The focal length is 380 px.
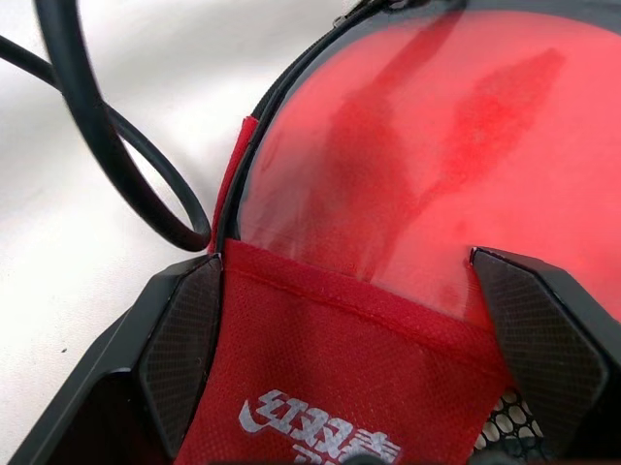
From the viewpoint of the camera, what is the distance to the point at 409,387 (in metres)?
0.087

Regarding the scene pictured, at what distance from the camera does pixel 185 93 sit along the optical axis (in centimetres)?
17.7

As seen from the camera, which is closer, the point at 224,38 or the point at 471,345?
the point at 471,345

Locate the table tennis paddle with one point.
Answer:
(467, 156)

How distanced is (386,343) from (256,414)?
35mm

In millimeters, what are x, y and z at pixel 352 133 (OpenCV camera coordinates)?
(14, -30, 116)

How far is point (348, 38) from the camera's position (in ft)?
0.434

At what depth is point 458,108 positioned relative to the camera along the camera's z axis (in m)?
0.116

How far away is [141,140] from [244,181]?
0.069 metres

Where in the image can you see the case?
[339,388]

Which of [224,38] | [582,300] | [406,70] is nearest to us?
[582,300]

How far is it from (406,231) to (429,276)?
0.014 m

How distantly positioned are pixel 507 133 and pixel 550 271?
0.054m

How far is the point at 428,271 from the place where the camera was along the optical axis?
0.100 metres

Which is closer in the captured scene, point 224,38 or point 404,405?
point 404,405

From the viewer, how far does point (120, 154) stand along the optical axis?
0.071 metres

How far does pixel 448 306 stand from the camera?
9.6 centimetres

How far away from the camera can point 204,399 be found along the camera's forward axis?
0.091 metres

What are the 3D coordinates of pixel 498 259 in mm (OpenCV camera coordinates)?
(43, 6, 86)
